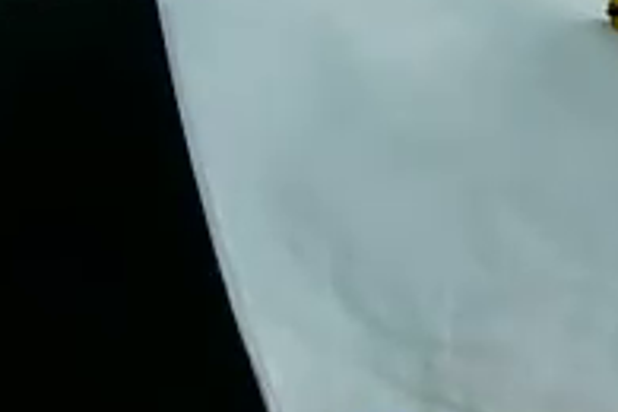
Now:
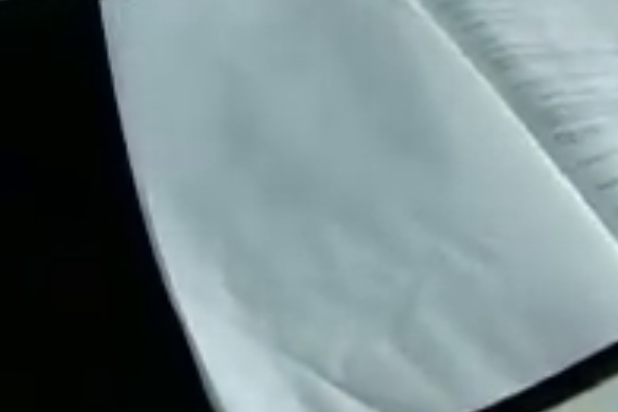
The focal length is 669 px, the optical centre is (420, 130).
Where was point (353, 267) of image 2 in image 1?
[532, 264]
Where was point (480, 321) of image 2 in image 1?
out of view
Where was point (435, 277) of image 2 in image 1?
out of view
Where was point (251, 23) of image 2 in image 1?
out of view
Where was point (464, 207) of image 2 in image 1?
out of view
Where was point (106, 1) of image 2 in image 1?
out of view
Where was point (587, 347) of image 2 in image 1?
out of view
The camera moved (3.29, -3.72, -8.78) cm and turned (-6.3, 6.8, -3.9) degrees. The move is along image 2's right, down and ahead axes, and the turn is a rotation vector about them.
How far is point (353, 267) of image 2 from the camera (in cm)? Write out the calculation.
In image 1: (532, 264)
Lens distortion: small
With the camera's turn undone = (532, 264) rotated by (6.3, -6.8, 3.9) degrees = (444, 192)
Disparity in x = 444 - 353 = 91 px
Pixels from centre = 444 - 420 = 24 px
Depth = (focal length * move right - pixels from centre * move ahead) / disparity = (669 * 3.29 - 24 * (-8.78)) / 91 = (2201.01 - (-210.72)) / 91 = 2411.73 / 91 = 26.5 cm
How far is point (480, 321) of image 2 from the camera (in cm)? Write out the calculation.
In image 1: out of view, so can't triangulate
Estimated depth: about 24.9 cm
